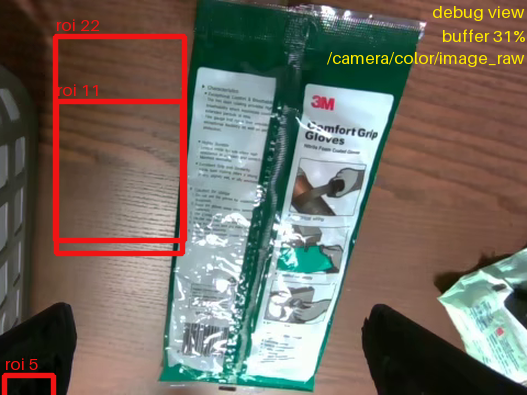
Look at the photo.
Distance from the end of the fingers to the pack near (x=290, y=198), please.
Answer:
165 mm.
